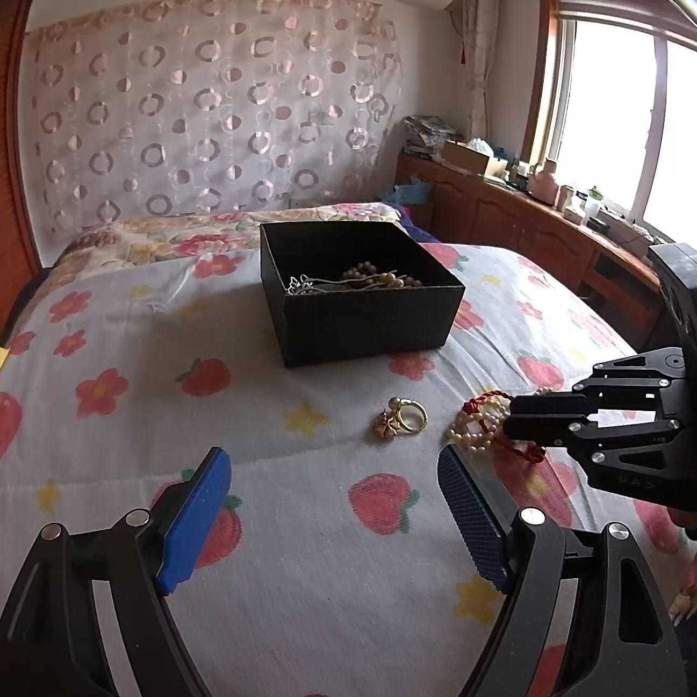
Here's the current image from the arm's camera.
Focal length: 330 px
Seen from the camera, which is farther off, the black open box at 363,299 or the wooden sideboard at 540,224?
the wooden sideboard
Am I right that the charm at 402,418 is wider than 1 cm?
yes
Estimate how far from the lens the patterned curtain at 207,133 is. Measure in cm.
roughly 144.1 cm
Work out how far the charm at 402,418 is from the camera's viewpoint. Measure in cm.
roughly 19.6 cm
